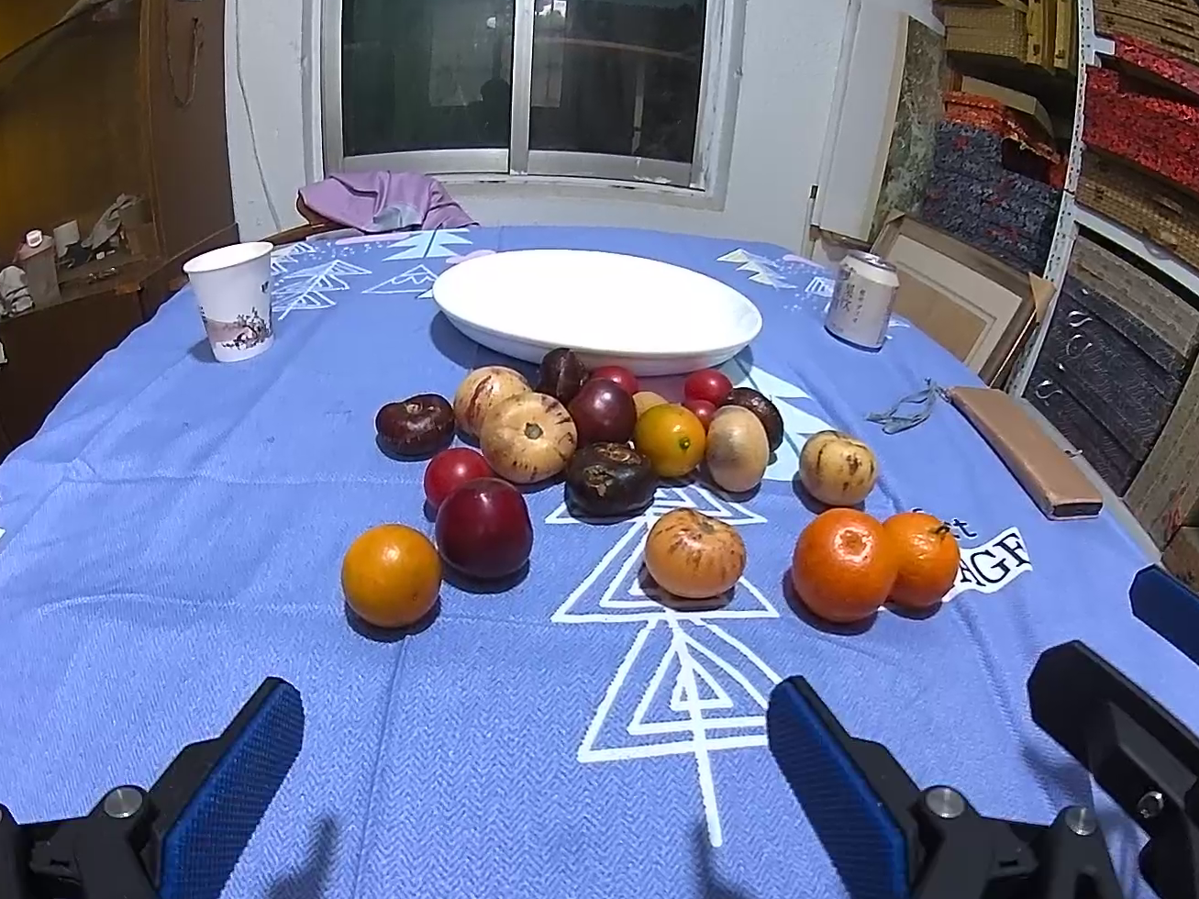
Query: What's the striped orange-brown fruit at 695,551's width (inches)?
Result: 1.6 in
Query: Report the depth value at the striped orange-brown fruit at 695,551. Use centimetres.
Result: 20.6 cm
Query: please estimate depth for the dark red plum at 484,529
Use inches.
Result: 8.3 in
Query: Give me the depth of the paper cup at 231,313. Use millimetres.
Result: 360 mm
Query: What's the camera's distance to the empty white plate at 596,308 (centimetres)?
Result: 45.4 cm
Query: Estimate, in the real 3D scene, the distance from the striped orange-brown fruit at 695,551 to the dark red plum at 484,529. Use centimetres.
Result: 7.9 cm
